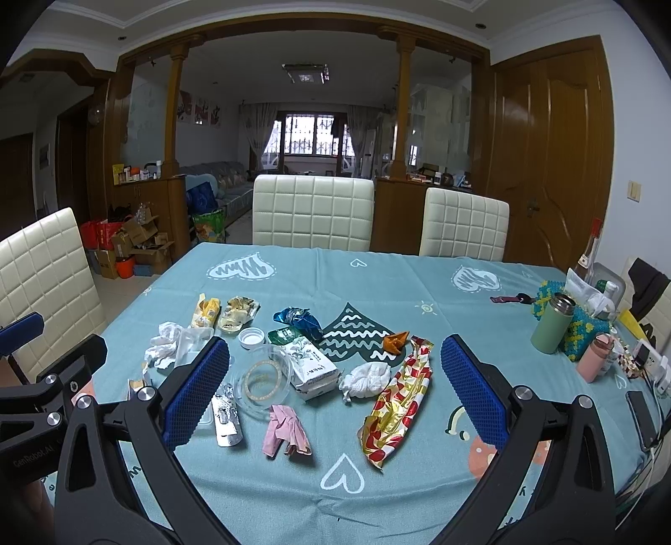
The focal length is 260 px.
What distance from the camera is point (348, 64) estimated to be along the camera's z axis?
2933 mm

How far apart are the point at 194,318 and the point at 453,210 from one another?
0.871 metres

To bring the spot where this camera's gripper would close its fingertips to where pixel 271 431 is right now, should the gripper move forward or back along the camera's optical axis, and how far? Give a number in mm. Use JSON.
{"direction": "forward", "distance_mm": 100}

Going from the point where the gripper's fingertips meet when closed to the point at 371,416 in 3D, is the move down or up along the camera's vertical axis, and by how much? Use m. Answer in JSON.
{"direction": "down", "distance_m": 0.125}

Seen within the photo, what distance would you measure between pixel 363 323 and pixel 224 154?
5387 millimetres

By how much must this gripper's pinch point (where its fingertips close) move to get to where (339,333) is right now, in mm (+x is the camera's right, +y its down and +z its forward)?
(7, 68, 286)

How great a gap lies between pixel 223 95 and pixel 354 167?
320.0 centimetres

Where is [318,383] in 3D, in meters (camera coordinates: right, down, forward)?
(-0.019, 0.132, 0.279)

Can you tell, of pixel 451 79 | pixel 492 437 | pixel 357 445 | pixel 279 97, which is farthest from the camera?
pixel 279 97

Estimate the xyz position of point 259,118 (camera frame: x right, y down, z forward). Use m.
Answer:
(-1.686, -3.373, 4.917)

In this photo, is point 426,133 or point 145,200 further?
point 426,133

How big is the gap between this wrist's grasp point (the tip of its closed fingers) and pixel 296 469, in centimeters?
18.5

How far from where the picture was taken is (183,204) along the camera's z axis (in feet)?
6.845

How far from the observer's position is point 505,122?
1.481 m

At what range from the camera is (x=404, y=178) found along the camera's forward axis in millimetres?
2014

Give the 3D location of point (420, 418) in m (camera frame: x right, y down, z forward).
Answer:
(0.106, 0.183, 0.268)

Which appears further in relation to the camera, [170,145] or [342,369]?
[170,145]

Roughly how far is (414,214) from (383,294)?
1.675 metres

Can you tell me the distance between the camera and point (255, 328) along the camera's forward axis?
39.1 cm

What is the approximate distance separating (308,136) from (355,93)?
1.374 m

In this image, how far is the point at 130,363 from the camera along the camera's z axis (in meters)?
0.281

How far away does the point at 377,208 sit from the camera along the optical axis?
2.084 metres

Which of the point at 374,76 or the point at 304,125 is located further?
the point at 304,125

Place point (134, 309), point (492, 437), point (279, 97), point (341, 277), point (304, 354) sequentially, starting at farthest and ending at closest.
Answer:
point (279, 97) → point (341, 277) → point (134, 309) → point (304, 354) → point (492, 437)

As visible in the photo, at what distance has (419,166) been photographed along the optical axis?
7.823ft

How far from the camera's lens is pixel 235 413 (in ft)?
0.765

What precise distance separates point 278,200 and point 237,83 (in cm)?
442.4
